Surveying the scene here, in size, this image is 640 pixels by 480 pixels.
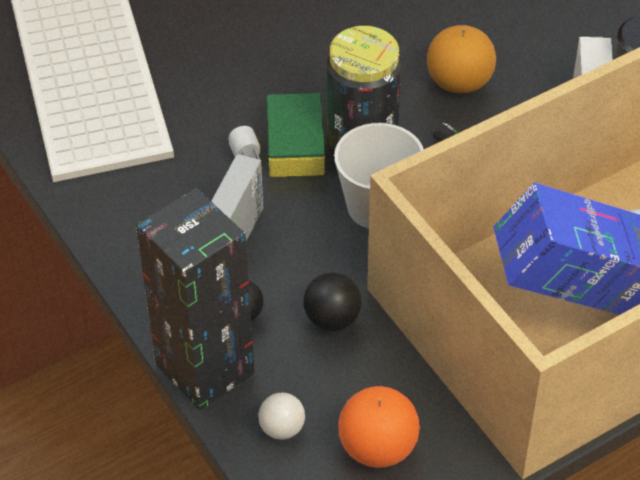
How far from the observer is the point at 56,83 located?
1.798m

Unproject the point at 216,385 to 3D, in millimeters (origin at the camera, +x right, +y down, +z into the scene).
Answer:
(-97, 136, 1530)

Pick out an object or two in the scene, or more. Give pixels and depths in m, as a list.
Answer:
- sponge (295, 135): 1.716 m
- charger (244, 142): 1.714 m

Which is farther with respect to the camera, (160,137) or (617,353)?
(160,137)

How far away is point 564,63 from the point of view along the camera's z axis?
72.15 inches

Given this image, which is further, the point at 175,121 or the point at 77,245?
the point at 175,121

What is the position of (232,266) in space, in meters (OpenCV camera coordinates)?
(-0.076, 0.023, 1.422)

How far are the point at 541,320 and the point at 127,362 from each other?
1.232 metres

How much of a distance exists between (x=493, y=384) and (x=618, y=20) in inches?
23.59

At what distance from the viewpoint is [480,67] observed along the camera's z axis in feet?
5.766

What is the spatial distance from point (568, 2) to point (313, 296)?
0.554 meters

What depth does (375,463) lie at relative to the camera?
1.465 m

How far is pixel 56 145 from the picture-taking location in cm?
173.4

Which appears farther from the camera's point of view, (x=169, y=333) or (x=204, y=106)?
(x=204, y=106)

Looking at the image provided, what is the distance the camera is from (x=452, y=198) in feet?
5.186

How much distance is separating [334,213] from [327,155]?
82 mm

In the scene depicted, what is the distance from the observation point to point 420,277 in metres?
1.498

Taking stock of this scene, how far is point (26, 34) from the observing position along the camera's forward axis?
1.848m
